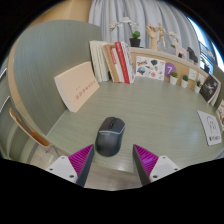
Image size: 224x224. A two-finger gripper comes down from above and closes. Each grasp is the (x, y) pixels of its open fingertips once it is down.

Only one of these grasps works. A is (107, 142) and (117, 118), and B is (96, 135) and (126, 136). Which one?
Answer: B

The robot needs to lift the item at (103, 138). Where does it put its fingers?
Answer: [[96, 132], [126, 139]]

